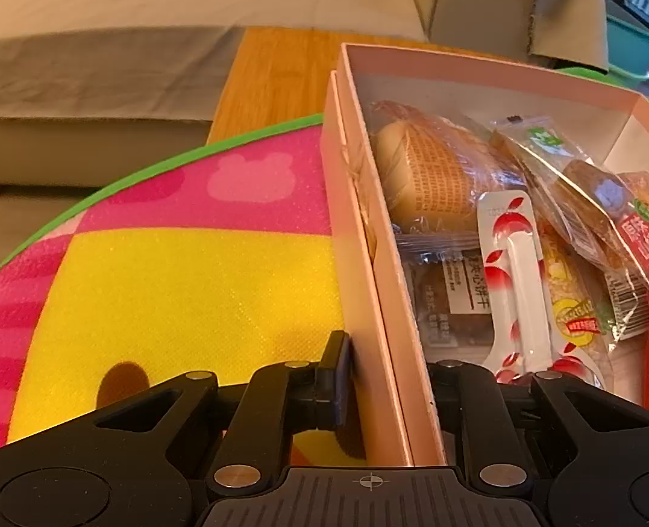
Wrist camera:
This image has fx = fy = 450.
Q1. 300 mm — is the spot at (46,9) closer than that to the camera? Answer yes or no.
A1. no

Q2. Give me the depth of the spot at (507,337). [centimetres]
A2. It's roughly 14.1 cm from the lens.

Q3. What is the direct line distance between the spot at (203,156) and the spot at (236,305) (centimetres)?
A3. Approximately 10.4 cm.

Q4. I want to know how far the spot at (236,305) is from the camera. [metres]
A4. 0.184 m, roughly.

